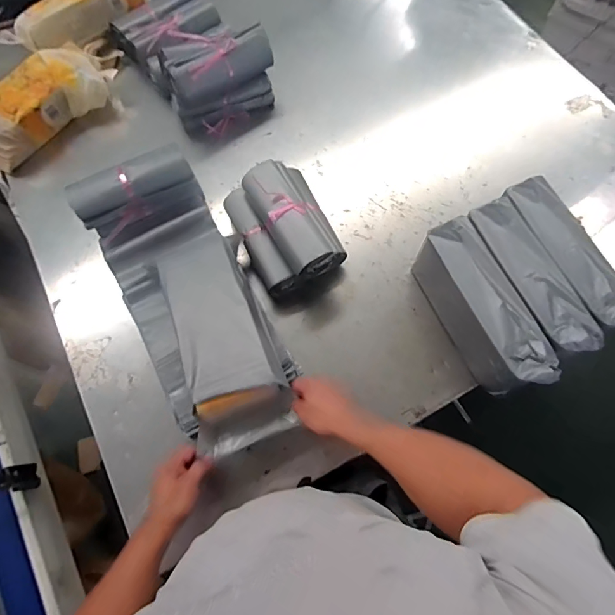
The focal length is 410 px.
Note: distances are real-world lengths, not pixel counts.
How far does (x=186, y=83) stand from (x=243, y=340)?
0.587m

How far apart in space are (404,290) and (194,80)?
0.632m

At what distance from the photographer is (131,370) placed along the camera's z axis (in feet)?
2.663

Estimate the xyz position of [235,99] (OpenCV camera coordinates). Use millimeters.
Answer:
(-172, -498, 984)

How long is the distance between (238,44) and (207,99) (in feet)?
0.445

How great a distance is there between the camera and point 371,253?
0.888 m

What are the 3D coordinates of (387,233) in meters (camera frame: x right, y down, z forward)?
(0.175, -0.164, 0.905)

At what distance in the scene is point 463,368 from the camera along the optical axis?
79.2cm

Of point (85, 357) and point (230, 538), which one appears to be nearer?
point (230, 538)

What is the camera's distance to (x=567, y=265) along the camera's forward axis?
2.346ft

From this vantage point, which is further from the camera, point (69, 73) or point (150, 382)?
point (69, 73)

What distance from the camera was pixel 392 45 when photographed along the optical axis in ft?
3.696

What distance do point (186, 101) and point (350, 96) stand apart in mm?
426

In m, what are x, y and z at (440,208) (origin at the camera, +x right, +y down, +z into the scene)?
(0.298, -0.222, 0.924)

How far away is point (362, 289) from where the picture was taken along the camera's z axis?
86.0 cm

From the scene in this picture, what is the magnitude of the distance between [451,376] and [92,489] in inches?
51.23

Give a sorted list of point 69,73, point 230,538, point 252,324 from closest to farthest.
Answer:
point 230,538, point 252,324, point 69,73

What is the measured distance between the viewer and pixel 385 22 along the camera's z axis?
3.787 ft

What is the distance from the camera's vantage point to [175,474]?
0.618m

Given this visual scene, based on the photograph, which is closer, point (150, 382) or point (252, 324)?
point (252, 324)

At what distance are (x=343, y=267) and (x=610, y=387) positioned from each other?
5.283ft

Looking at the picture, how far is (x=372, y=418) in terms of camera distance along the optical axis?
59.1cm

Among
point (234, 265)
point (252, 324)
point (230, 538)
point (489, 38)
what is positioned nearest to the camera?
point (230, 538)
